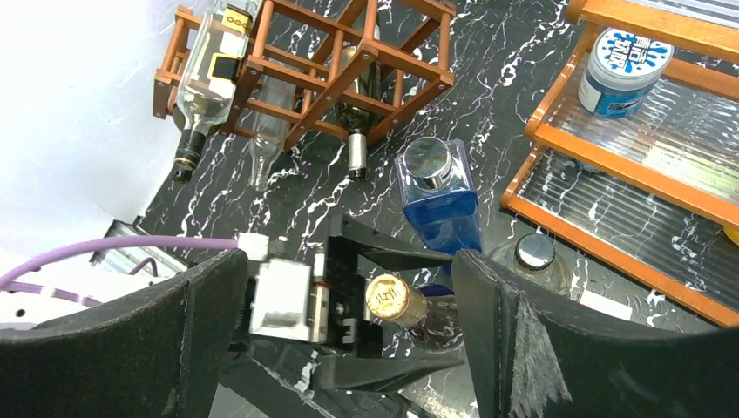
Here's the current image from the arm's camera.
Q: Which of the jar lid @ [629, 54] and the surface at [709, 262] is at the front, depth-wise? Reply in plain English.
A: That would be the jar lid @ [629, 54].
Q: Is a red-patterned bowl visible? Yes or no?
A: No
